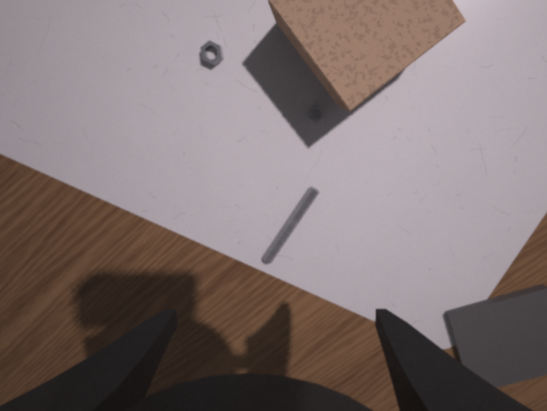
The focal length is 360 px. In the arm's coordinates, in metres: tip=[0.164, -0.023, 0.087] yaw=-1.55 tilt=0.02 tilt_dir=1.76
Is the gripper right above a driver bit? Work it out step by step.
Driver bit: at (291, 224)
Going straight down, the gripper lands at: (287, 222)
Error right in the picture: about 0.003 m
Error up in the picture: about -0.001 m
Picture right, in the arm's axes = (cos(yaw), sin(yaw)) = (cos(-1.55), sin(-1.55)) = (0.021, -1.000)
Picture up, in the arm's axes = (-sin(yaw), cos(yaw)) = (1.000, 0.021)
Move = error right * picture right + error up * picture up = 0.003 * (0.021, -1.000) + (-0.001) * (1.000, 0.021) = (-0.001, -0.003) m
New position = tip + move = (0.164, -0.023) + (-0.001, -0.003) = (0.163, -0.026) m
Distance to move = sqrt((-0.001)^2 + (-0.003)^2) = 0.003 m
Lined up (within 0.02 m)? 0.003 < 0.02, so yes
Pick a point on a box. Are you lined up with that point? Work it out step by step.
Box: at (364, 14)
Going straight down, the gripper lands at: (287, 222)
Error right in the picture: about 0.042 m
Error up in the picture: about 0.128 m
Picture right, in the arm's axes = (cos(yaw), sin(yaw)) = (cos(-1.55), sin(-1.55)) = (0.021, -1.000)
Picture up, in the arm's axes = (-sin(yaw), cos(yaw)) = (1.000, 0.021)
Move = error right * picture right + error up * picture up = 0.042 * (0.021, -1.000) + 0.128 * (1.000, 0.021) = (0.129, -0.039) m
New position = tip + move = (0.164, -0.023) + (0.129, -0.039) = (0.293, -0.062) m
Distance to move = sqrt(0.129^2 + (-0.039)^2) = 0.135 m
Lined up (within 0.02 m)? 0.135 >= 0.02, so no
